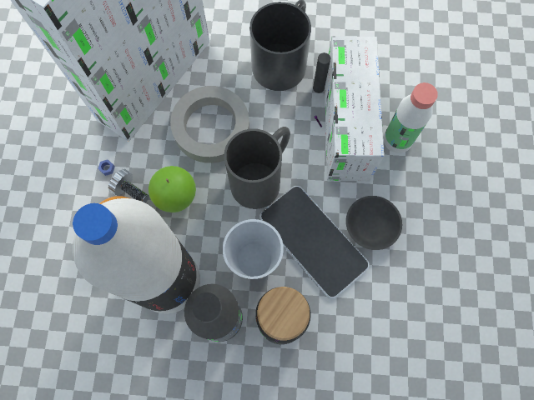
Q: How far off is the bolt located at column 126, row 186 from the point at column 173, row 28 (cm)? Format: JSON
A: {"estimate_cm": 22}
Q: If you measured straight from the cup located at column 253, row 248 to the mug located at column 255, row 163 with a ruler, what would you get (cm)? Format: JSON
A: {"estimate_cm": 13}
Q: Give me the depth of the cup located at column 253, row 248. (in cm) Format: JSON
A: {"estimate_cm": 69}
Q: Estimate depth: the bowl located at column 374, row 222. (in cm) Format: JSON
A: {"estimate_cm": 70}
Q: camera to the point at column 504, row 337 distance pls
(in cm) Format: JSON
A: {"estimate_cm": 66}
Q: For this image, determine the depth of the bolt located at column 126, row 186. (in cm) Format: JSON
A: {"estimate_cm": 70}
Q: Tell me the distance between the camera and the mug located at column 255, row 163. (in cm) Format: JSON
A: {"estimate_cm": 73}
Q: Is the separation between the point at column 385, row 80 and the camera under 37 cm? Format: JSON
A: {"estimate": false}
